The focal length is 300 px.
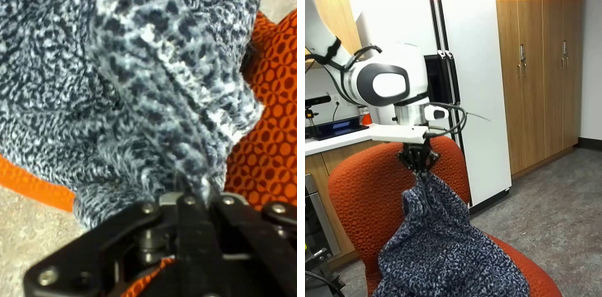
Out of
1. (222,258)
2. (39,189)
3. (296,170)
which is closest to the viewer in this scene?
(222,258)

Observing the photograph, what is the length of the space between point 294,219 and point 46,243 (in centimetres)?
127.6

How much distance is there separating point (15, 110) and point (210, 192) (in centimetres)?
31.4

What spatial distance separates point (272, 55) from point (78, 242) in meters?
0.320

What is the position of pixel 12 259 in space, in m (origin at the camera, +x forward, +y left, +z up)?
(1.241, 0.567, -0.464)

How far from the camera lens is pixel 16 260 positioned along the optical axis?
124.6 cm

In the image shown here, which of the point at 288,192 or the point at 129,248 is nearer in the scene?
the point at 129,248

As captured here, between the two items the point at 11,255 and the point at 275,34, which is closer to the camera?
the point at 275,34

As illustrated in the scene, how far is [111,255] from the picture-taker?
98mm

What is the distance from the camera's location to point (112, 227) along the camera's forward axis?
0.107m

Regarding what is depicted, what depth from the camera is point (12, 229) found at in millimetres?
1193

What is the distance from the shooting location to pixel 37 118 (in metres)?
0.361

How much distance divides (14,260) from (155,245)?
1327 millimetres

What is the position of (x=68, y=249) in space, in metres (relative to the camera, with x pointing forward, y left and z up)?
(0.096, 0.026, -0.032)

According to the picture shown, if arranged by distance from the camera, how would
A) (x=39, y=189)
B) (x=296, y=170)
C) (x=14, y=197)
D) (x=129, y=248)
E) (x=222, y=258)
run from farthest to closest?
(x=14, y=197)
(x=39, y=189)
(x=296, y=170)
(x=129, y=248)
(x=222, y=258)

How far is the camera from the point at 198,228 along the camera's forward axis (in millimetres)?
101

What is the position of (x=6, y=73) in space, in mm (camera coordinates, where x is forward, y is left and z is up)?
(354, 169, 90)

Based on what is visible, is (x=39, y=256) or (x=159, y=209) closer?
(x=159, y=209)

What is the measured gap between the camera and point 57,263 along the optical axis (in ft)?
0.295

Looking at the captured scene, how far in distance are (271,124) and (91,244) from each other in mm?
279

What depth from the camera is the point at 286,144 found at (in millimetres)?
306

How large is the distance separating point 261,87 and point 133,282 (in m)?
0.296

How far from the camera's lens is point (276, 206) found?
122mm
